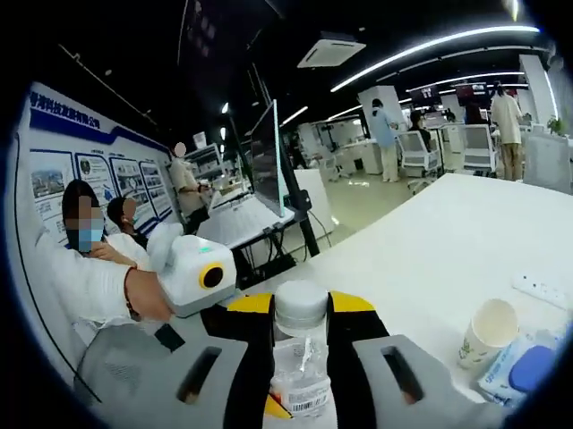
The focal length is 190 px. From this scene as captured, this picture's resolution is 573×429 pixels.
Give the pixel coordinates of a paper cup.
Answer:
(486, 332)

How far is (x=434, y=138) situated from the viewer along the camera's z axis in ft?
8.26

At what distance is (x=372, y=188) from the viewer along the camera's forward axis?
3.20 m

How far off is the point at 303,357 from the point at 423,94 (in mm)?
3588

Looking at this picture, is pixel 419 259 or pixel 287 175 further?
pixel 287 175

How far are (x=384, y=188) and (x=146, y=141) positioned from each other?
15.992 feet

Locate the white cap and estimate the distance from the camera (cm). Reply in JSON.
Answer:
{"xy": [301, 306], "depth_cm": 9.7}

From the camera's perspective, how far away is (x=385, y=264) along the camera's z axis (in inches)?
14.42

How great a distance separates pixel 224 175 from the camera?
15.060 ft

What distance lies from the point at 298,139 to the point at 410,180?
3272 mm

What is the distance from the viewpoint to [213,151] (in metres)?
4.36

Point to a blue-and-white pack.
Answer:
(524, 368)

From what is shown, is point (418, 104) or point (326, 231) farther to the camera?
point (418, 104)

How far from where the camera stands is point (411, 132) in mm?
2107

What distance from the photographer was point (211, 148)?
425.1 cm

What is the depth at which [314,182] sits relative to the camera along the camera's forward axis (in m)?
1.93

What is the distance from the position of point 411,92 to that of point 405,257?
3429 mm

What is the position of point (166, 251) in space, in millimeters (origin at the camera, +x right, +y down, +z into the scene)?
(-110, 37, 127)

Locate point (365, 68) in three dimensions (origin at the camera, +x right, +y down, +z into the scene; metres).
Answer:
(1.634, -3.340, 3.382)

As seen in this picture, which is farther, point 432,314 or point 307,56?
point 307,56
